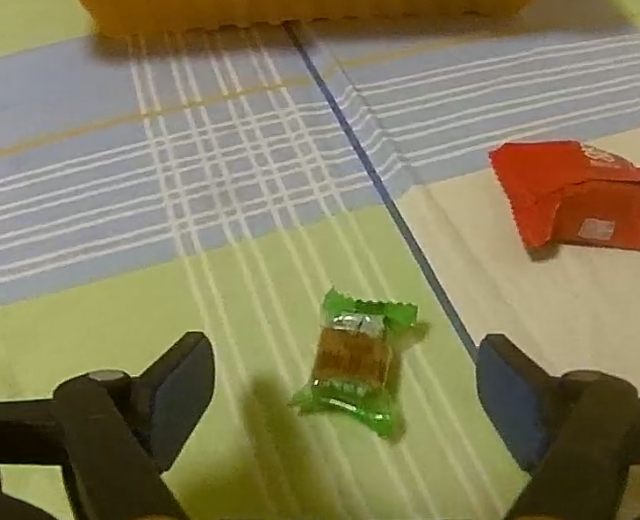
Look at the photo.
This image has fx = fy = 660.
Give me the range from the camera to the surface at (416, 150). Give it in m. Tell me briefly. Seen from the camera, the surface at (416, 150) lies at a depth of 0.255 m.
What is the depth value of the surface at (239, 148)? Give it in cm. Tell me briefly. From the viewpoint of this photo, the surface at (239, 148) is 25.7 cm away.
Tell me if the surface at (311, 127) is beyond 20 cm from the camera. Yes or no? yes
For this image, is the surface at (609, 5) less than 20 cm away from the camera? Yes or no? no
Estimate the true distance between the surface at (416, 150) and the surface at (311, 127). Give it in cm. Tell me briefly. A string stretched from the surface at (416, 150) to the surface at (311, 127) would measure 4.4 cm.
